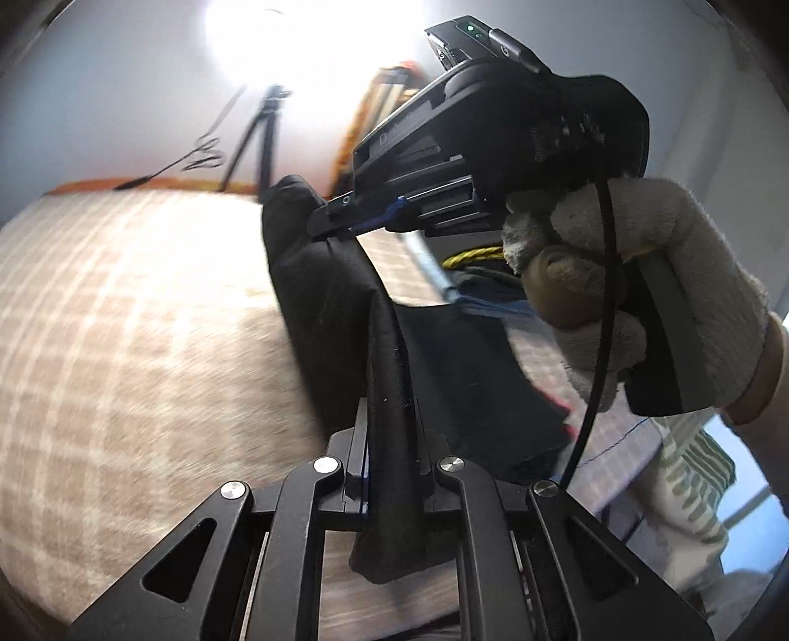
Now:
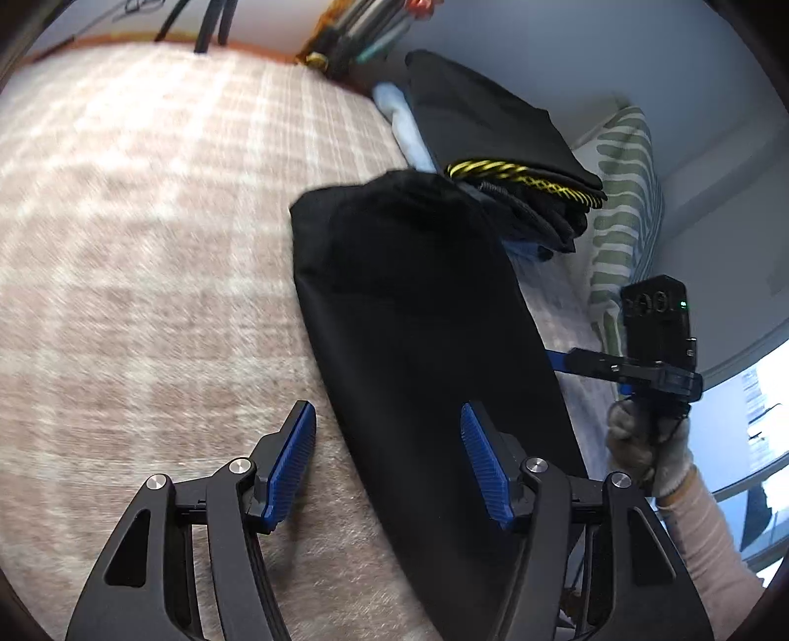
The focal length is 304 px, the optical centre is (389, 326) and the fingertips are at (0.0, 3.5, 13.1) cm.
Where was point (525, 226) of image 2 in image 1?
[512, 289]
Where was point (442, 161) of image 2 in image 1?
[441, 262]
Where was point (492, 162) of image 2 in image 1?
[472, 251]
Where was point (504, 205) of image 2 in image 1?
[487, 277]
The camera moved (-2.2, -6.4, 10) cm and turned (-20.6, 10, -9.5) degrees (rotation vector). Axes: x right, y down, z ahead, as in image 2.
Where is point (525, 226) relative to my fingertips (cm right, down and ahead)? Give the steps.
Match in image 1: (512, 289)
Lens distortion: too large to triangulate
Depth by eye ≈ 27.7 cm
Right of the camera ≈ 14.0 cm
Down from the camera ≈ -10.3 cm
Offset = (right, down, depth) − fingertips = (14.0, -10.3, 27.7) − (0.0, 3.5, 13.1) = (14.0, -13.8, 14.6) cm
Would closing now pinch that exact spot? no
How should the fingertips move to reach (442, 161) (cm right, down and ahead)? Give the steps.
Match in image 1: (441, 262)
Lens distortion: too large to triangulate
Depth by eye ≈ 23.3 cm
Right of the camera ≈ 4.6 cm
Down from the camera ≈ -14.4 cm
Offset = (right, down, depth) − fingertips = (4.6, -14.4, 23.3) − (0.0, 3.5, 13.1) = (4.6, -17.9, 10.2) cm
Would closing now pinch that exact spot? no
